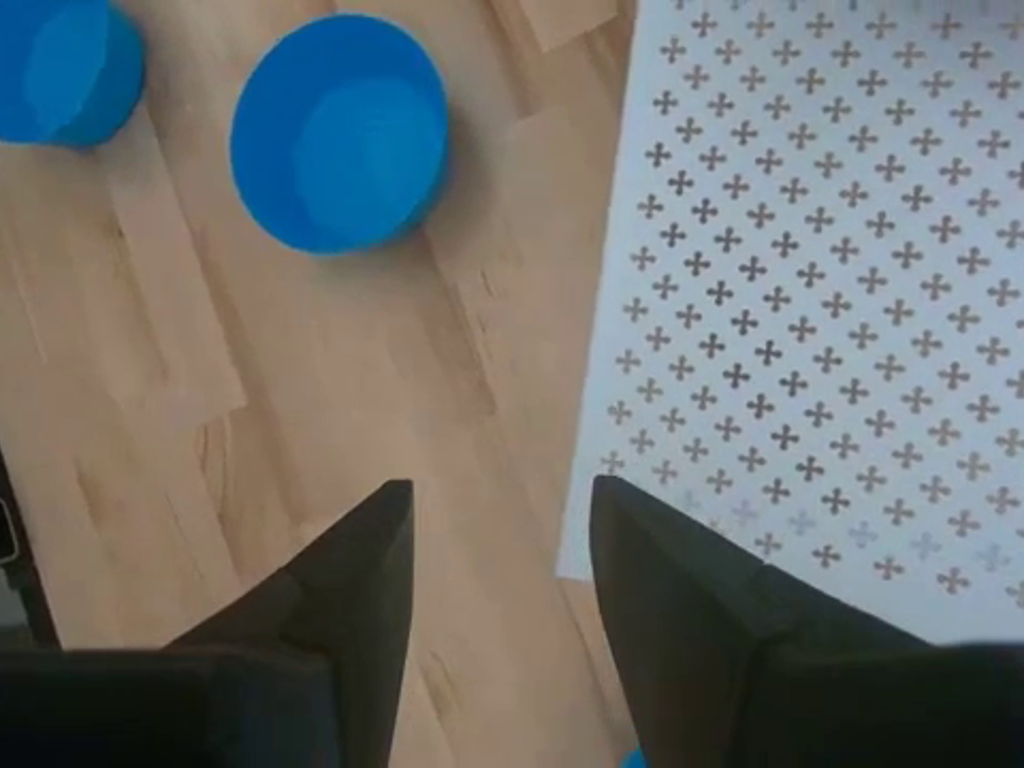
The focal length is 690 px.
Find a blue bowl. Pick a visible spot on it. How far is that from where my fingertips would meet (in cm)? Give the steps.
Where the fingertips would meet: at (508, 505), depth ≈ 10.9 cm
Blue bowl: at (342, 114), depth ≈ 38.5 cm
Forward = object depth - fingertip depth = 38.5 - 10.9 = 27.6 cm
Right of the fingertips ≈ -6.6 cm
Down from the fingertips ≈ -17.3 cm
Total distance = sqrt(forward^2 + right^2 + down^2) = sqrt(27.6^2 + (-6.6)^2 + (-17.3)^2) = 33.2 cm
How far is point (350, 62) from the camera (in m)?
0.370
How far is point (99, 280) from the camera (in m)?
0.443
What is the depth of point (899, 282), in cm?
19.3
